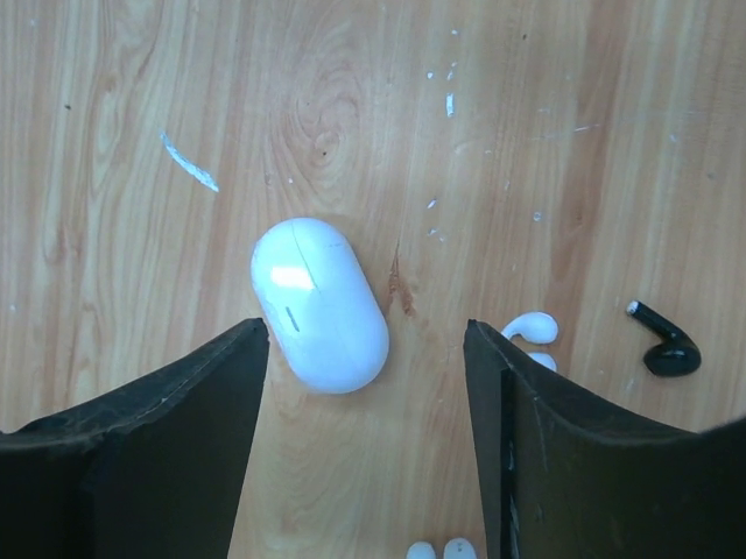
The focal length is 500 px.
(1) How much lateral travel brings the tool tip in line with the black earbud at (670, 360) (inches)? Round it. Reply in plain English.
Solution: 4 inches to the right.
